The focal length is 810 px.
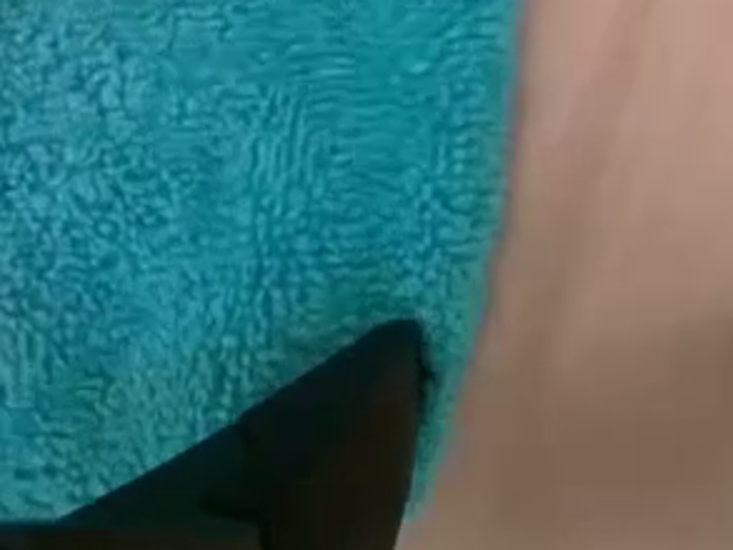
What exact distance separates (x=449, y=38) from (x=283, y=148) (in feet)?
0.09

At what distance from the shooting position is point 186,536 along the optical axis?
52mm

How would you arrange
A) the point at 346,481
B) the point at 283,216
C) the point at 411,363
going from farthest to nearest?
the point at 283,216, the point at 411,363, the point at 346,481

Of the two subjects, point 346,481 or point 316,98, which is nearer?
point 346,481

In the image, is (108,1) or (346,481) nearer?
(346,481)

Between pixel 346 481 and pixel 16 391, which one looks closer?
pixel 346 481

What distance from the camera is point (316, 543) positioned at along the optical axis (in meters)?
0.07

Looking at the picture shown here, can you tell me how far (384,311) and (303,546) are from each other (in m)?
0.05

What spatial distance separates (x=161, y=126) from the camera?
12.2cm

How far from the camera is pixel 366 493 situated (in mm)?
84

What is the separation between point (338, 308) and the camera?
0.12 m

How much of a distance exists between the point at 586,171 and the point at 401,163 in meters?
0.03

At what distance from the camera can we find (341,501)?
0.08 metres

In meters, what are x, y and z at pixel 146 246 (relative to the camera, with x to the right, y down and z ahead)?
(-0.030, -0.004, 0.123)

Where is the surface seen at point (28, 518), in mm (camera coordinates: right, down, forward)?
(-47, 34, 128)

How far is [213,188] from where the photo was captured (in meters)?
0.12

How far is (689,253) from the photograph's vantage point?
0.11 meters

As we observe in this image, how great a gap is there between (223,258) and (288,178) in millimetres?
15

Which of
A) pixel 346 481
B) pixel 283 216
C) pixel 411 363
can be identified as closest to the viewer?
pixel 346 481

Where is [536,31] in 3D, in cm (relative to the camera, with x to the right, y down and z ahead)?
(2.5, -3.5, 11.4)

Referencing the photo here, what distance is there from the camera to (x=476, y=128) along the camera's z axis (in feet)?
0.37

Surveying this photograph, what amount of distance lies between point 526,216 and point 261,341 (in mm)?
42

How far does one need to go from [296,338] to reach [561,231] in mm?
41
